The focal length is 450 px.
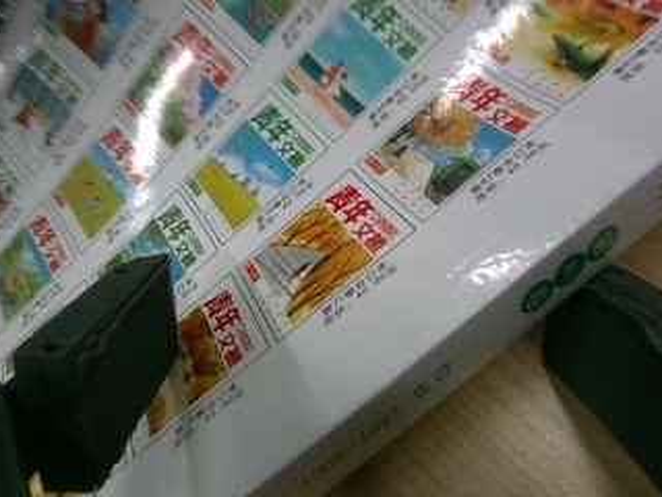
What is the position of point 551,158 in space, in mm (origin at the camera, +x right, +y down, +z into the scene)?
(40, -16, 82)

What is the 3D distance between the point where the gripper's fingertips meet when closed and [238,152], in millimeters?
46

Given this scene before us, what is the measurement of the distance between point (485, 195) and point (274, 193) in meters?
0.05

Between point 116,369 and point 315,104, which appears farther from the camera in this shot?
point 315,104

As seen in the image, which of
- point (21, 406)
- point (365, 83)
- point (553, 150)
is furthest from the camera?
point (365, 83)

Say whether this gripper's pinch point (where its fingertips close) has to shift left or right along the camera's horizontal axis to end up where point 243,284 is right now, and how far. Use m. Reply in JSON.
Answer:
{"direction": "left", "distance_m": 0.026}

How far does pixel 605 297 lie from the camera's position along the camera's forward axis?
73mm

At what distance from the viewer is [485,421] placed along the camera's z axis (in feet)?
0.32

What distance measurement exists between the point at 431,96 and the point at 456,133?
1.2cm

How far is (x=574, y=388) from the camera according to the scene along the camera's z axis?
9.1 cm

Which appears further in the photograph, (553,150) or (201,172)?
(201,172)

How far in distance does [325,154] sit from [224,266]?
1.37 inches

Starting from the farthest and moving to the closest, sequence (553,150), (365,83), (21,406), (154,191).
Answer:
(154,191), (365,83), (553,150), (21,406)

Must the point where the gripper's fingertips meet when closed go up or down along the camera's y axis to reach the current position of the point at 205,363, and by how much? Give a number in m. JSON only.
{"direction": "down", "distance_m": 0.018}

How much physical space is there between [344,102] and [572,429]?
87 mm

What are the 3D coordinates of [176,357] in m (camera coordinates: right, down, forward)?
(-0.032, 0.023, 0.093)

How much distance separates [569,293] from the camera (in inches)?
3.27

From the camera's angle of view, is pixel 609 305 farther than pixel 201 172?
No

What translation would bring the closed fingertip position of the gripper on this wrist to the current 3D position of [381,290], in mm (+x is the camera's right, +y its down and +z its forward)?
(3, 2, -27)

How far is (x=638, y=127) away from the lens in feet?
0.25

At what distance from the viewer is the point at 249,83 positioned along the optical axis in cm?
13.8

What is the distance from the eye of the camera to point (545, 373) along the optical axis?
97 mm

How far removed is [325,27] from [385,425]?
0.333ft

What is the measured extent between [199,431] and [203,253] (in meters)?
0.04

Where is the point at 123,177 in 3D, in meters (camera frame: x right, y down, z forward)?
(-0.067, -0.023, 0.143)

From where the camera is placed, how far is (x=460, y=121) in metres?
0.09

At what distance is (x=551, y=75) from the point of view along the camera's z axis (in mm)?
88
